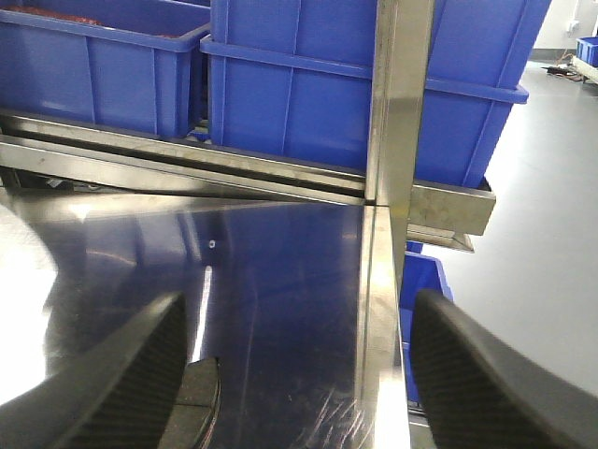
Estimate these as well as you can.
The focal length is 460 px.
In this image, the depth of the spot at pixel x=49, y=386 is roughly 74 millimeters.
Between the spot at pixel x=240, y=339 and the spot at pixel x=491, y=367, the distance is 391 millimeters.
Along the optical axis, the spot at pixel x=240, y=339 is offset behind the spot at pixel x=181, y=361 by 334 millimeters.
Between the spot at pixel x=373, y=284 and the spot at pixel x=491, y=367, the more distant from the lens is the spot at pixel x=373, y=284.
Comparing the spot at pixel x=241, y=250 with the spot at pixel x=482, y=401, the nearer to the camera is the spot at pixel x=482, y=401.
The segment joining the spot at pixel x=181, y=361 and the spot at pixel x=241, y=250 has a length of 468 millimeters.
